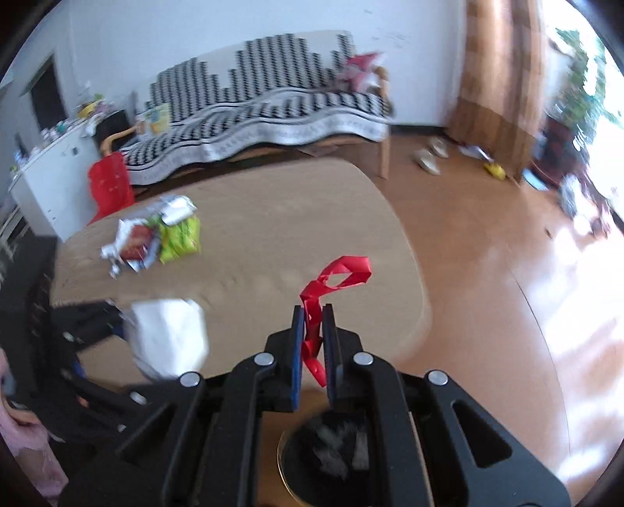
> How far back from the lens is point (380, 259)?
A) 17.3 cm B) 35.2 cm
B)
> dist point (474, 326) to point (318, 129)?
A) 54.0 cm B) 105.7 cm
B)
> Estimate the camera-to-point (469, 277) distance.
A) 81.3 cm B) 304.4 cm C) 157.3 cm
A)
